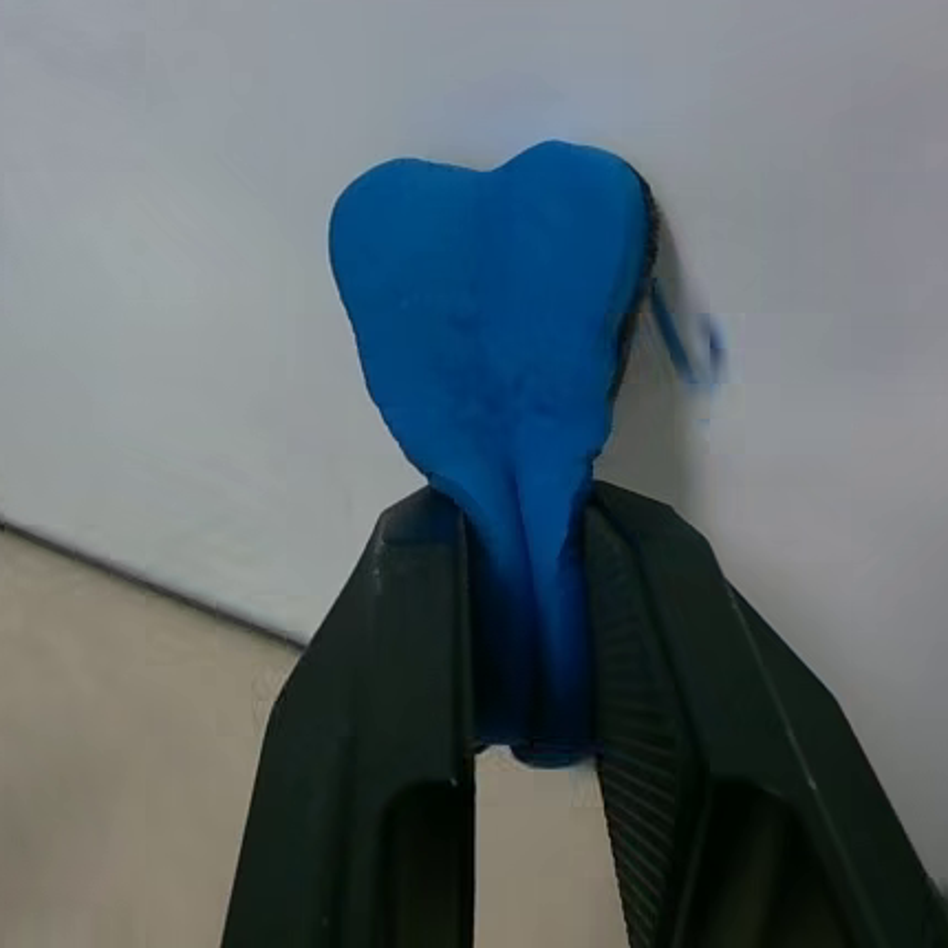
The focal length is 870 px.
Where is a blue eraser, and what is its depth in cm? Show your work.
Location: (488, 285)
Opposite edges: (491, 170), (491, 741)
Size in the image = 741 - 170 = 571 px
Real size ~ 6.3 cm
Depth = focal length * real size / size in the image = 870 * 6.3 / 571 = 9.6 cm
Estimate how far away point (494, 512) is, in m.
0.088
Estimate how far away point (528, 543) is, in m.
0.087
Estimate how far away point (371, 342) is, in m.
0.101
